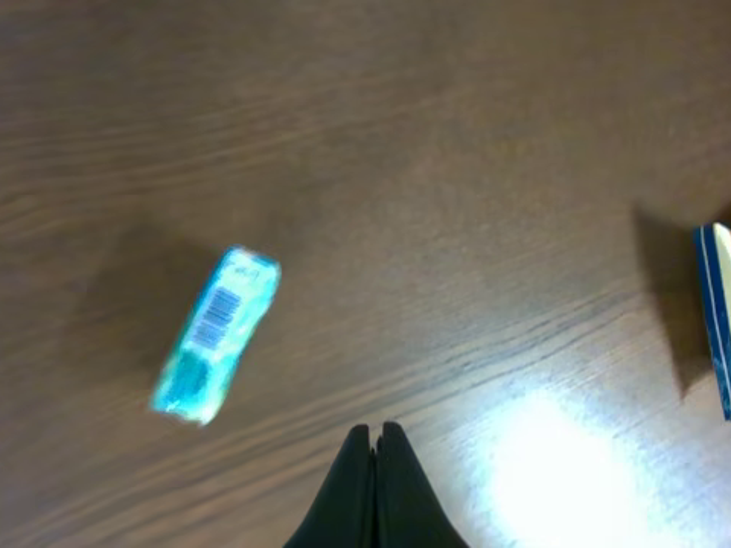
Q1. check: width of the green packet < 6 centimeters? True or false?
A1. True.

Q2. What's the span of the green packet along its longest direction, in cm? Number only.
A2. 7.4

